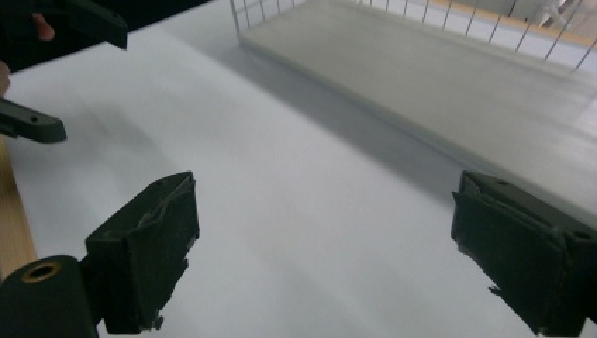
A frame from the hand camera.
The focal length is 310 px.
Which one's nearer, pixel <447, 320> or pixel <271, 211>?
pixel <447, 320>
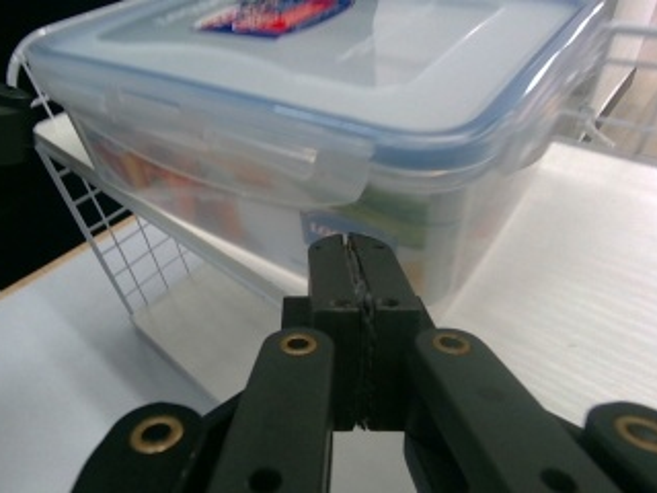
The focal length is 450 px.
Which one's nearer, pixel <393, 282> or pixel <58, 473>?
pixel <393, 282>
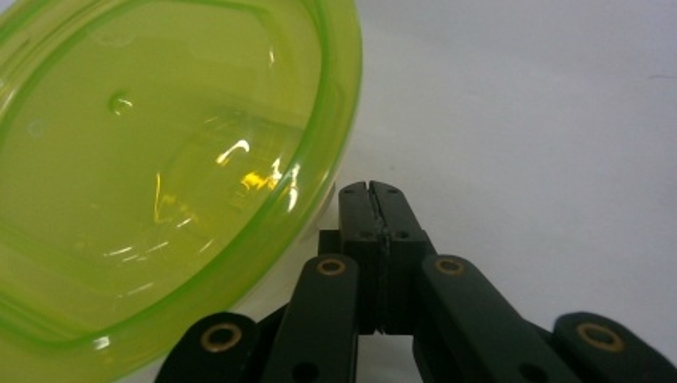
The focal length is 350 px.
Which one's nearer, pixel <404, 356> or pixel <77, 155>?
pixel <404, 356>
